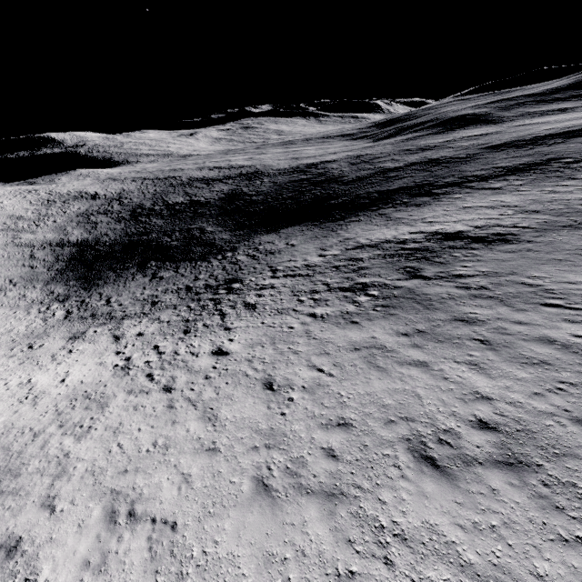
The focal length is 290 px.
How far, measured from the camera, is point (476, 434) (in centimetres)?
758

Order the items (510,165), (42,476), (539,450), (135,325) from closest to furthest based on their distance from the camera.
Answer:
(539,450)
(42,476)
(135,325)
(510,165)

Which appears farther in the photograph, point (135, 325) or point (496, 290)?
point (135, 325)

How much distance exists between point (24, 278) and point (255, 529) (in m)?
57.0

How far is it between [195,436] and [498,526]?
8.34m

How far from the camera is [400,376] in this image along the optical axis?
1028cm

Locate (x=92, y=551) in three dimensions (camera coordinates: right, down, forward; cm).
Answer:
(-467, 612, 684)

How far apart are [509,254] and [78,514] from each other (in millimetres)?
22405

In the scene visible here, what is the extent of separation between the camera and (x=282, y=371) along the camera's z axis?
40.4ft

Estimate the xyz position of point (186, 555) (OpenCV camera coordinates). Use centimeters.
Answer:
(-227, 576, 635)

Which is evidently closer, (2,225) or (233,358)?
(233,358)

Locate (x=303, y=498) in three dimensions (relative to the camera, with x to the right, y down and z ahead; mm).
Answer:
(295, 4996, 6996)

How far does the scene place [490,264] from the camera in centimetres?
1669

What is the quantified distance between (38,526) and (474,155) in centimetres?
5856

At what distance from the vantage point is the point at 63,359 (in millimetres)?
20656

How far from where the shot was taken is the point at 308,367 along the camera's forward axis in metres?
12.1

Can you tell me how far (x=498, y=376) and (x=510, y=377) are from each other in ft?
0.99

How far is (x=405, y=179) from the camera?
4347 centimetres

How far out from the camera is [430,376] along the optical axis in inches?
389

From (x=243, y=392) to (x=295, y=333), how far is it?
15.3 ft

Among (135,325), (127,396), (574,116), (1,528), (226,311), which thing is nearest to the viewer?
(1,528)

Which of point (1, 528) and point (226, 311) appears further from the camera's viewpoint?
point (226, 311)

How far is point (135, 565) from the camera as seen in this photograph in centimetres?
637
